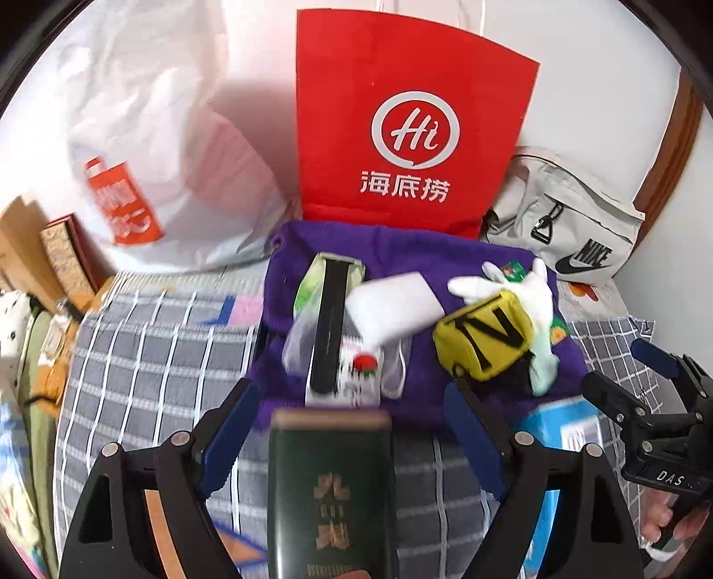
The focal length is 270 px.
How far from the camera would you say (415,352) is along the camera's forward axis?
0.253 meters

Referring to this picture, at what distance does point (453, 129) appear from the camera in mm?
208

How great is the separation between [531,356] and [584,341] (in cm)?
15.8

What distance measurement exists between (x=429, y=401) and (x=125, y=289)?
14.69 inches

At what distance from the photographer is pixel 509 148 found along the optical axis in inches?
8.55

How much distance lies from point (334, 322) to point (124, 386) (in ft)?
0.765

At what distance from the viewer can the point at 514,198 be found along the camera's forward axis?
0.975 ft

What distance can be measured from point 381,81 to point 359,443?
0.281m

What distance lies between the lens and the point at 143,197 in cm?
16.5

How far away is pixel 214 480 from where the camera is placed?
6.4 centimetres

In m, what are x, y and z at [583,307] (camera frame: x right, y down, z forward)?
(0.378, -0.003, 0.328)

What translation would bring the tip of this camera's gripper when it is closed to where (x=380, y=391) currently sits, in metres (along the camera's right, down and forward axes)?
(0.025, 0.035, 0.097)

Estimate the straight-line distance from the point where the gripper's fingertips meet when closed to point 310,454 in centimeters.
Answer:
6.1

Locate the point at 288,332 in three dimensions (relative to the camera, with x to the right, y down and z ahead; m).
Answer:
(-0.055, 0.020, 0.232)

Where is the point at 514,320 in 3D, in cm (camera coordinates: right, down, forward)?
(16.6, 1.1, 24.5)

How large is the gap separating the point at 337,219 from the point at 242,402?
0.846 ft

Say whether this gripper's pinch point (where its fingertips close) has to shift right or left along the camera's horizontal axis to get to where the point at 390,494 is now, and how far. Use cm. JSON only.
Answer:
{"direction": "right", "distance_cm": 2.3}

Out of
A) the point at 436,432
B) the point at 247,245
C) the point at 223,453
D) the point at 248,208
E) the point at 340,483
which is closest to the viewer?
the point at 223,453

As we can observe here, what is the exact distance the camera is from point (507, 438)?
0.070 metres

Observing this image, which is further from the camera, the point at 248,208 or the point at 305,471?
the point at 248,208

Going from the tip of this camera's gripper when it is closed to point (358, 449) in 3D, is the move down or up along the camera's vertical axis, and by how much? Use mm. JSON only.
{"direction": "down", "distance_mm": 51}

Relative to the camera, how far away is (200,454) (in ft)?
0.208

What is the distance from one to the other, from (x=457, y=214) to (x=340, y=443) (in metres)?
0.274

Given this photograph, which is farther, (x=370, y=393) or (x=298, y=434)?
(x=370, y=393)

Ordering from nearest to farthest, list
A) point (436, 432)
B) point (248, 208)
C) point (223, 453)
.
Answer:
point (223, 453) → point (436, 432) → point (248, 208)

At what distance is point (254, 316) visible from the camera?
0.875ft
